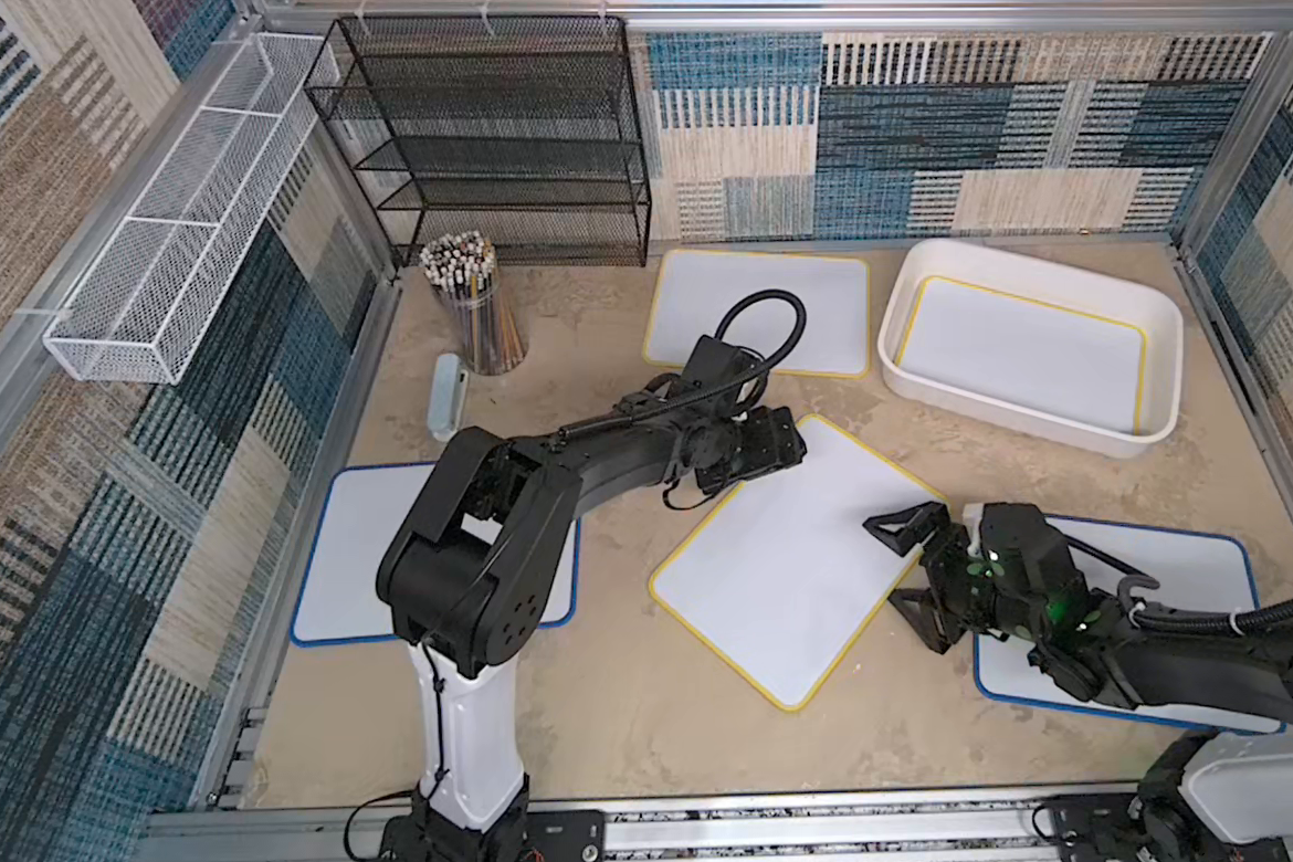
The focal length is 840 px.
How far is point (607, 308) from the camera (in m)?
1.164
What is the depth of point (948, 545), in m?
0.798
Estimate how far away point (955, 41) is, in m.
1.035
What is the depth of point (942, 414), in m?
1.039
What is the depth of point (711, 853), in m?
0.763
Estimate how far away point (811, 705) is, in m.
0.832
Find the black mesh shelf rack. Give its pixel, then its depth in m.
(518, 130), 1.115 m
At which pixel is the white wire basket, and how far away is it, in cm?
(138, 313), 71.5 cm
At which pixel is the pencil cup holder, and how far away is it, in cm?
(460, 266), 95.9 cm
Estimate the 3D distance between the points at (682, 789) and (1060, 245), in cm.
89.0
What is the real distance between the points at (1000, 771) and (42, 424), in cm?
88.4
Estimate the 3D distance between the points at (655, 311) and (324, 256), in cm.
44.1
